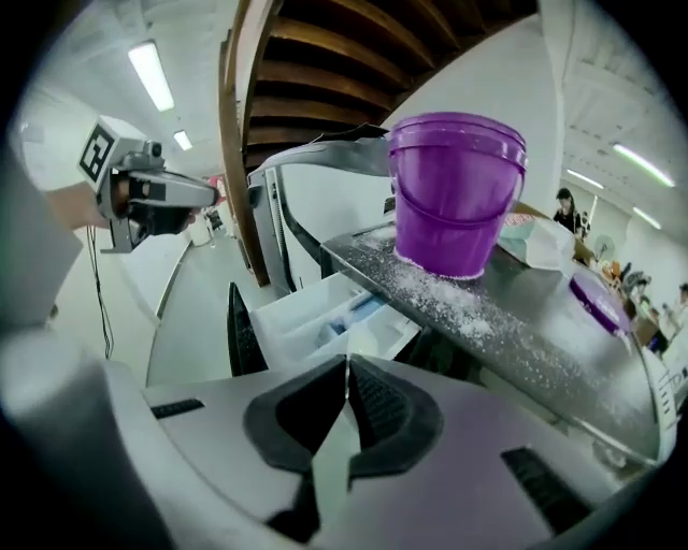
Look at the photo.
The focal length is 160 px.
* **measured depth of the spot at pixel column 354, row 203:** 45.1 cm
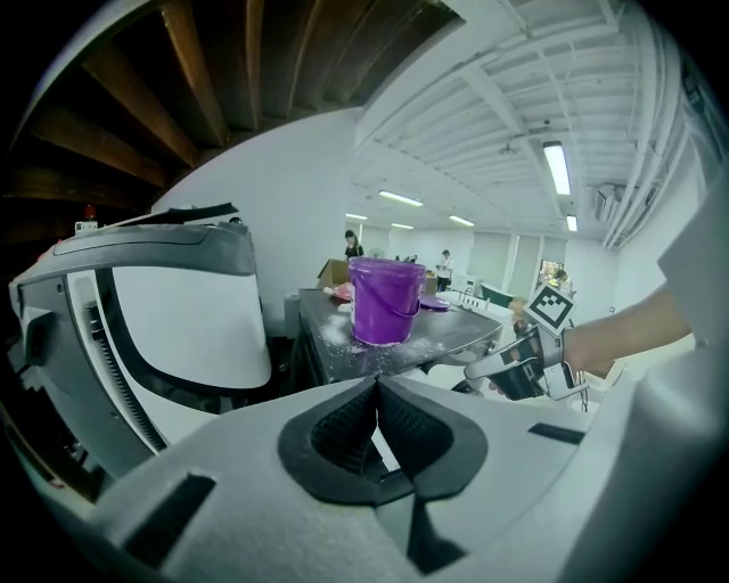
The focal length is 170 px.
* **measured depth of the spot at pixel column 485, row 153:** 171.6 cm
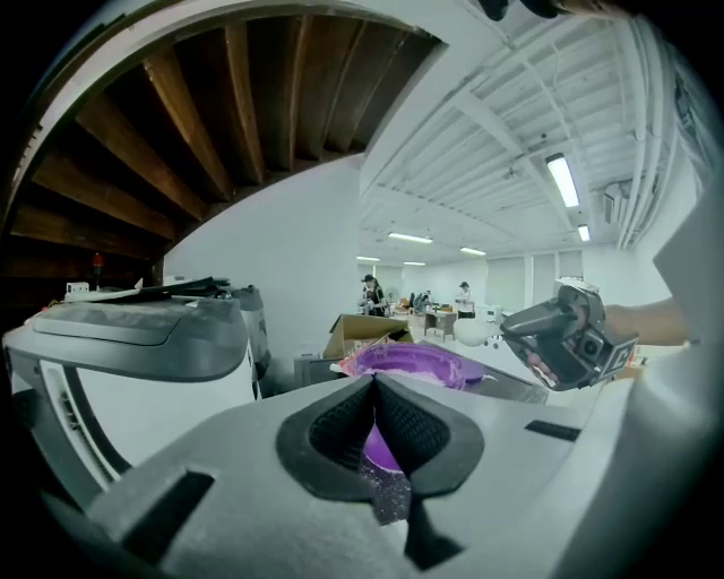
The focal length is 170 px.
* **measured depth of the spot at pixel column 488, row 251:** 481.3 cm
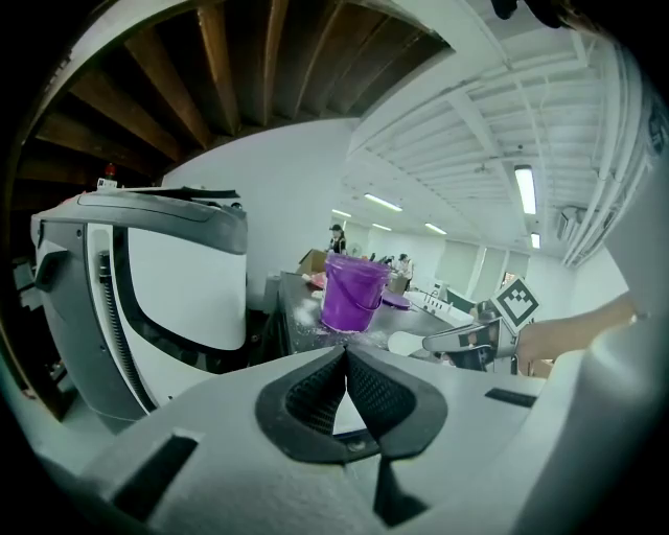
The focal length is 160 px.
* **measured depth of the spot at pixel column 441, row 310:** 267.2 cm
